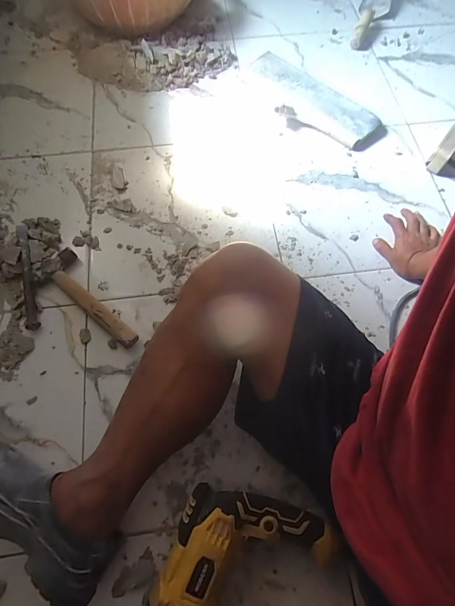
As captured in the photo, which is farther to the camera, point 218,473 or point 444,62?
point 444,62

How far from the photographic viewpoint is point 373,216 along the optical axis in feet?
2.446

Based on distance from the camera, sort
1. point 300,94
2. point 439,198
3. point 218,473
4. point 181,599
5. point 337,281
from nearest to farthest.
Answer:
point 181,599, point 218,473, point 337,281, point 439,198, point 300,94

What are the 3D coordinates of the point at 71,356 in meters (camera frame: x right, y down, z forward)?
(-0.289, 0.098, 0.620)

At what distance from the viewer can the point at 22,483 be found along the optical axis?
1.515 feet

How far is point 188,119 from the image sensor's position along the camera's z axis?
87.3 cm

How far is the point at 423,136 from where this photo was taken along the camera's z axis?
0.828 m

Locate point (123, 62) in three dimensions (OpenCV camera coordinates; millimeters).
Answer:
(-273, -634, 870)

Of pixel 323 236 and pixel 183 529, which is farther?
pixel 323 236

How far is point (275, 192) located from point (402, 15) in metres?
0.777

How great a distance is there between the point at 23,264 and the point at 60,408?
0.294 m

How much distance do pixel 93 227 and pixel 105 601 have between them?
655mm

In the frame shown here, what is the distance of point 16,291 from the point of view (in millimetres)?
659

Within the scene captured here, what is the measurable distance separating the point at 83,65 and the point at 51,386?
85.0cm

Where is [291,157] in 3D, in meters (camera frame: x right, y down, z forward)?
(0.154, -0.349, 0.793)

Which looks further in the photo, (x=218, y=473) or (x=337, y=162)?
(x=337, y=162)

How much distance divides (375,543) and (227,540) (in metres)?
0.201

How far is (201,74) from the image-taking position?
908mm

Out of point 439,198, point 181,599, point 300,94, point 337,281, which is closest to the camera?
point 181,599

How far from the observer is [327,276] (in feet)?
2.264

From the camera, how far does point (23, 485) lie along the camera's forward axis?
18.04 inches

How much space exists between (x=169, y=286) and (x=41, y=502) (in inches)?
15.69

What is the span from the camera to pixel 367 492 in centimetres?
36.6
